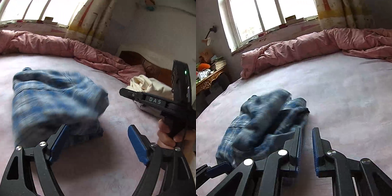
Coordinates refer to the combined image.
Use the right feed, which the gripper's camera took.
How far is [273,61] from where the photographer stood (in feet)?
3.08

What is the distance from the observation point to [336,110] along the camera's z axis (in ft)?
0.97

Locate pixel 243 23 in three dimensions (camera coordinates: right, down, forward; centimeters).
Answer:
(-78.3, -109.1, 127.9)

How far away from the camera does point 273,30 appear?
1154mm

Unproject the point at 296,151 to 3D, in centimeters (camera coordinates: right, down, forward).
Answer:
(0.1, 4.2, 8.1)

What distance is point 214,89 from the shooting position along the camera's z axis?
1.44 m

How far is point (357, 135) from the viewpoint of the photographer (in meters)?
0.20

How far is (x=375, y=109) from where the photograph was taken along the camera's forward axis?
0.801 ft

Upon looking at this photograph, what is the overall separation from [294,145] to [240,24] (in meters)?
1.85

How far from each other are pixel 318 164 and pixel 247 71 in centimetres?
105.5

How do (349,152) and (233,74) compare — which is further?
(233,74)

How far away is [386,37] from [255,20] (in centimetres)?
152.3

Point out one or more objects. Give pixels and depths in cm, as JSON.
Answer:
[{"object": "rumpled pink quilt", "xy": [344, 40], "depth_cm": 70.3}]

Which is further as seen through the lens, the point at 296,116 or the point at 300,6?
the point at 300,6

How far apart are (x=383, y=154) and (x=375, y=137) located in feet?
0.15

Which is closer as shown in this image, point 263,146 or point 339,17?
point 263,146

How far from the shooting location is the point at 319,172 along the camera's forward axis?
6.3 cm

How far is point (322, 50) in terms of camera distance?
2.795 feet
